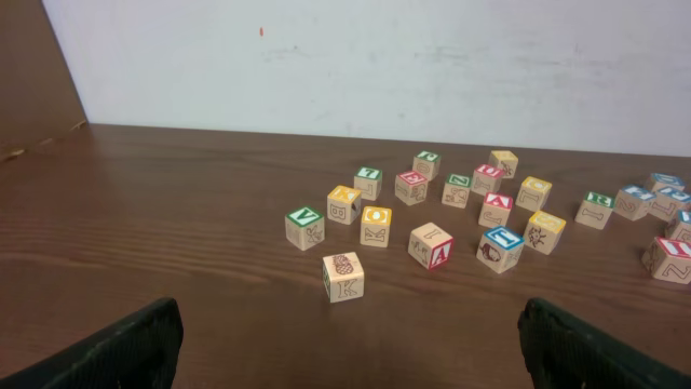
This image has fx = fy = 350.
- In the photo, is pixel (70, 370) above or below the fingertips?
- In the photo, pixel (70, 370) is below the fingertips.
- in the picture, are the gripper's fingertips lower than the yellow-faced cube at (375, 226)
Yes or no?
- Yes.
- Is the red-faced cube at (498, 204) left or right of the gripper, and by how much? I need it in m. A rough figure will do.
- For the red-faced cube at (498, 204): 0.17 metres to the right.
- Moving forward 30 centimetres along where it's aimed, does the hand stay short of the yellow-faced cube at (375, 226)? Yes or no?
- No.
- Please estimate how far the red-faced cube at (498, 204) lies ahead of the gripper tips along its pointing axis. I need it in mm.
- Something like 277 millimetres.
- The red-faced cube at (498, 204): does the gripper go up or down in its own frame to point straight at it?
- To aim directly at the red-faced cube at (498, 204), the end effector must shift, in its own frame, down.
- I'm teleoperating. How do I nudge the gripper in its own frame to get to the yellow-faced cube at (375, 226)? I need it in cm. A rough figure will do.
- The fingertips will meet the yellow-faced cube at (375, 226) after a gripper-frame move of 3 centimetres to the right, 11 centimetres down and 24 centimetres forward.
